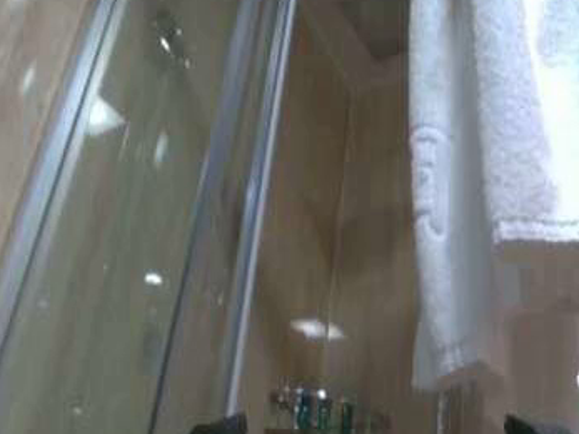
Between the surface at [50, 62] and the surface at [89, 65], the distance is 0.059 m.
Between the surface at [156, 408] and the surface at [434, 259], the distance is 0.308 m.
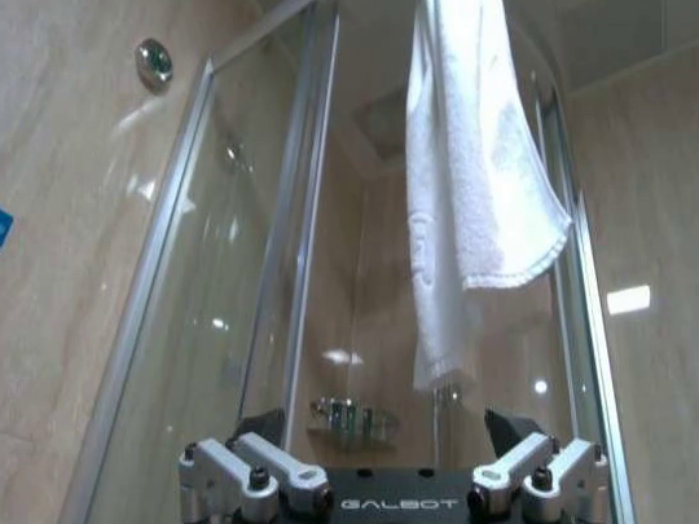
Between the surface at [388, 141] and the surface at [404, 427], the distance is 0.723 m.
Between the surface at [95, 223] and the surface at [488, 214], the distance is 0.786 m.
